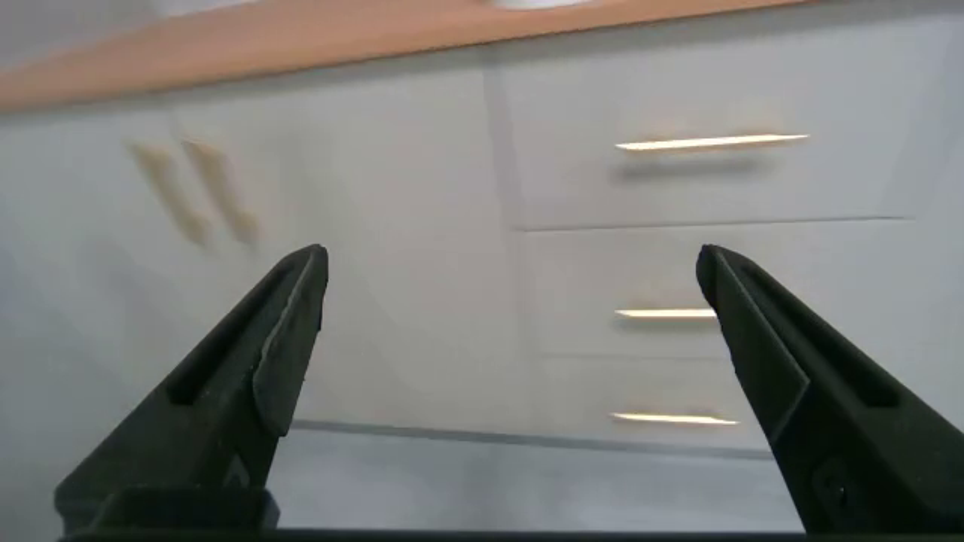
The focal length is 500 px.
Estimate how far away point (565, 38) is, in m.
0.455
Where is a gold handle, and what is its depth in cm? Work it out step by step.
Pixel: (208, 158)
Endpoints: (200, 142), (250, 240)
Apparent size = √((250 - 200)² + (240 - 142)²) = 110 px
True size ≈ 14.3 cm
Distance from the camera = focal length × true size / apparent size = 500 × 14.3 / 110 = 65.0 cm
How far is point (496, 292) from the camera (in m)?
0.675
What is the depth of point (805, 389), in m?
0.085
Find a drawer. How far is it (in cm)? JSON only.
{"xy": [720, 76], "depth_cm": 45.8}
